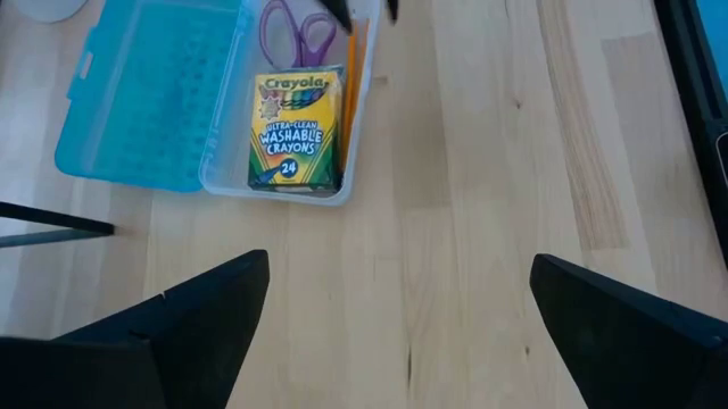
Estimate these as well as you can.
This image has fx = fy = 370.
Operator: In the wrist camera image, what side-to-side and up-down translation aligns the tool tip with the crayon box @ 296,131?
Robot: Left 6.8 centimeters, then up 1.3 centimeters.
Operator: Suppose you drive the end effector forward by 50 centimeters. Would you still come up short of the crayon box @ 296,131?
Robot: No.
